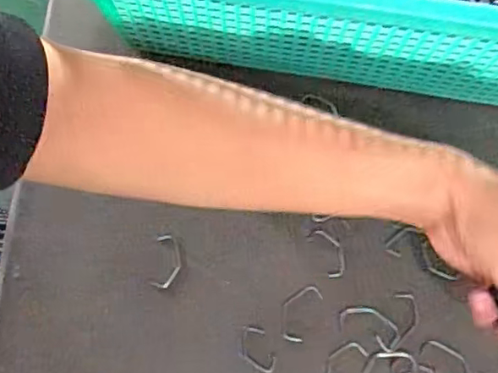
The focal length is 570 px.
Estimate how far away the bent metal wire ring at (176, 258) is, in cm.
36.7
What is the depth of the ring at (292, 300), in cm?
35.6
